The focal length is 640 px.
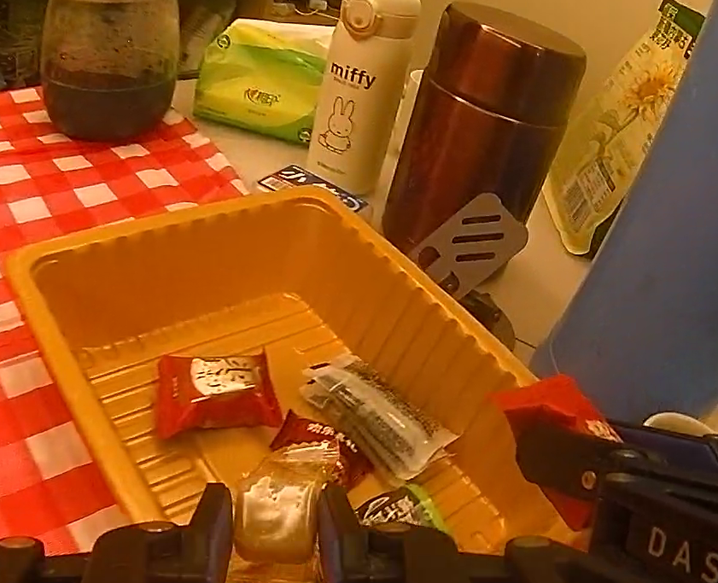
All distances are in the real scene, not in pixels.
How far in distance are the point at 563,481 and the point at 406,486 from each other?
0.477 ft

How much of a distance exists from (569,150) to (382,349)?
0.378 meters

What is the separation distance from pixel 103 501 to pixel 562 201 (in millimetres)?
517

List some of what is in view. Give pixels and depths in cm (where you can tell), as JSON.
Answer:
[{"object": "yellow tray", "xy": [210, 231], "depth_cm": 37.0}, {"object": "clear wrapper", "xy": [278, 517]}, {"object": "red packet", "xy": [216, 391], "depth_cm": 31.0}]

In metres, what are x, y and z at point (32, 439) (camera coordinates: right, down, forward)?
(-0.166, 0.074, 0.288)

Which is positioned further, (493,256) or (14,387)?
(493,256)

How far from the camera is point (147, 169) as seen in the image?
1.661 feet

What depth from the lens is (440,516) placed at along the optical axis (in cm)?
29.2

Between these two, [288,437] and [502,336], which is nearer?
[288,437]

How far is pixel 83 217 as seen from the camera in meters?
0.442

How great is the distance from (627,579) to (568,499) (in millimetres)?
97

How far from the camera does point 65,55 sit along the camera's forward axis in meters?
0.471

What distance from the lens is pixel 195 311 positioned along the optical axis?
385 millimetres

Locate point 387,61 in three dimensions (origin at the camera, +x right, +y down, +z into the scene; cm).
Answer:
(2.5, -18.2, 48.1)

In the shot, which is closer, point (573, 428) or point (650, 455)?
point (650, 455)

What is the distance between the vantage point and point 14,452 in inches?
10.98

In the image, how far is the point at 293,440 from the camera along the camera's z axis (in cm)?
31.8

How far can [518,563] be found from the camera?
90mm
